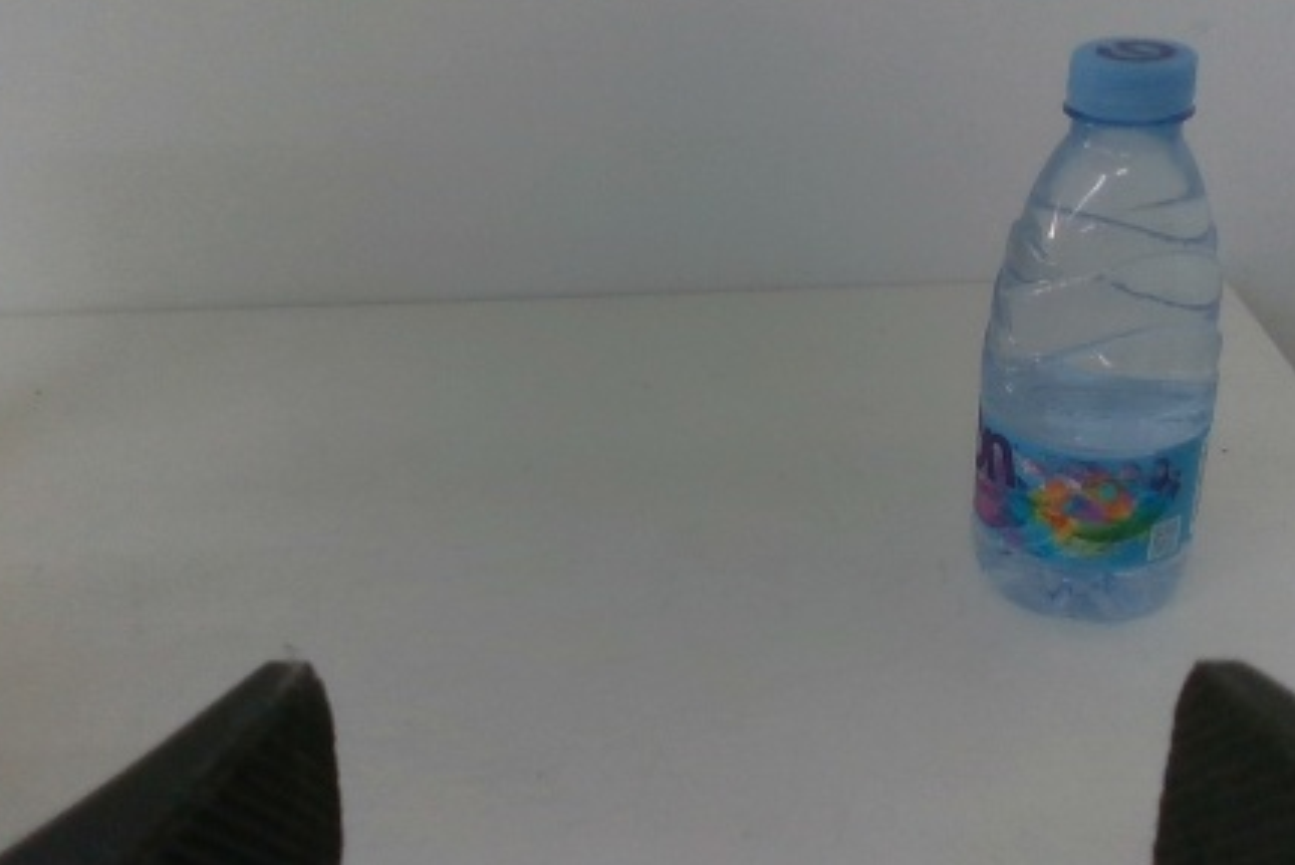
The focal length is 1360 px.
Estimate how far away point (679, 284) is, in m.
0.654
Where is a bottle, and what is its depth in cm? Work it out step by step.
Location: (1103, 330)
Edge pixels: (1079, 615), (1126, 41)
Apparent span = √((1126 - 1079)² + (615 - 41)²) = 576 px
Physical span ≈ 16.5 cm
Depth = focal length · physical span / apparent span = 1360 · 16.5 / 576 = 39.0 cm
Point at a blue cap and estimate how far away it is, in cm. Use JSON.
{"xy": [1130, 79], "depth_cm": 33.2}
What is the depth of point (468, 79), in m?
0.609
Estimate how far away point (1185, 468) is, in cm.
38.5
